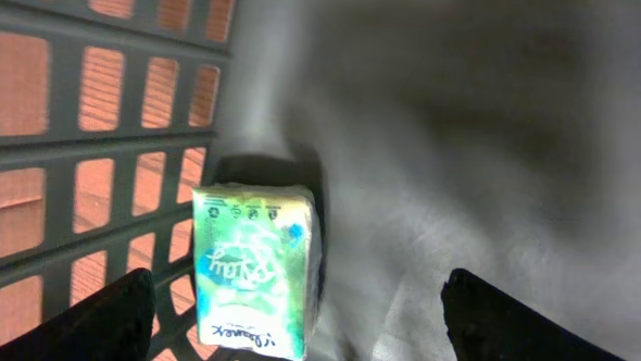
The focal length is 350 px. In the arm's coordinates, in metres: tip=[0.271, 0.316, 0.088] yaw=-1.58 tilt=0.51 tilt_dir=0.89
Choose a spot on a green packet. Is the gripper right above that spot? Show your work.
Green packet: at (258, 252)
Spot straight below the gripper: (355, 220)
Gap right in the picture ~ -0.033 m
Gap up in the picture ~ -0.010 m
Picture right, in the arm's axes = (cos(yaw), sin(yaw)) = (cos(-1.58), sin(-1.58)) = (-0.009, -1.000)
Picture up, in the arm's axes = (-sin(yaw), cos(yaw)) = (1.000, -0.009)
Move = gap right * picture right + gap up * picture up = -0.033 * (-0.009, -1.000) + (-0.010) * (1.000, -0.009) = (-0.010, 0.033) m
Goal = tip + move = (0.271, 0.316) + (-0.010, 0.033) = (0.261, 0.349) m
Length of the move = sqrt((-0.010)**2 + 0.033**2) = 0.034 m
Lined up (within 0.02 m)? 0.034 >= 0.02, so no
